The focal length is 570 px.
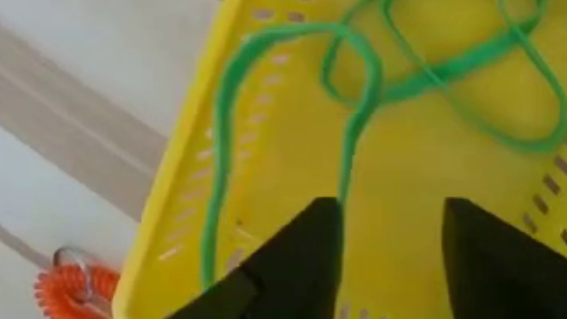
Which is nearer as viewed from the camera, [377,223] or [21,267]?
[377,223]

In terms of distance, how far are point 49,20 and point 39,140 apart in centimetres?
4.7

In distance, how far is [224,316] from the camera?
0.209ft

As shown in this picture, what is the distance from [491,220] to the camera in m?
0.090

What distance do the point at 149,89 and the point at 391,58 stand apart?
9.0 cm

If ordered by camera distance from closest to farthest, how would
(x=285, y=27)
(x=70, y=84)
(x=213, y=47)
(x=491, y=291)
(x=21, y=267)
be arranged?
(x=491, y=291) < (x=213, y=47) < (x=285, y=27) < (x=70, y=84) < (x=21, y=267)

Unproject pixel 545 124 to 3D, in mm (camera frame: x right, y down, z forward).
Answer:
(86, -11, 179)

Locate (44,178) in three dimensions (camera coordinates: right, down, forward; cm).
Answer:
(-9.4, 0.7, 23.5)

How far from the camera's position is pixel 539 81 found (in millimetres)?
176

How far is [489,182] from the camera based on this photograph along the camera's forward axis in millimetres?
189

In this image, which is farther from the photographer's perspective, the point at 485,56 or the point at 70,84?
the point at 70,84

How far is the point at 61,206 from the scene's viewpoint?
23.7 centimetres

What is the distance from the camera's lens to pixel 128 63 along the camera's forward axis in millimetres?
214

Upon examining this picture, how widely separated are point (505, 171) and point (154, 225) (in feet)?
0.372

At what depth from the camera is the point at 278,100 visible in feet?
0.643

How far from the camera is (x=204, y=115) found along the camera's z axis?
0.501 ft

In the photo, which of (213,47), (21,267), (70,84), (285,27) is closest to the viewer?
(213,47)

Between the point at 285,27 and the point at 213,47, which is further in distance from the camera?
the point at 285,27

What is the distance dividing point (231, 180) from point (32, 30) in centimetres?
9.6

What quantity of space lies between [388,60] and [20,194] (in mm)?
157

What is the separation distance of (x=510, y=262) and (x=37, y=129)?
20.1cm

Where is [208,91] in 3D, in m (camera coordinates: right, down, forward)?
(-0.019, -0.018, 0.148)

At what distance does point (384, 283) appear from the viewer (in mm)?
207
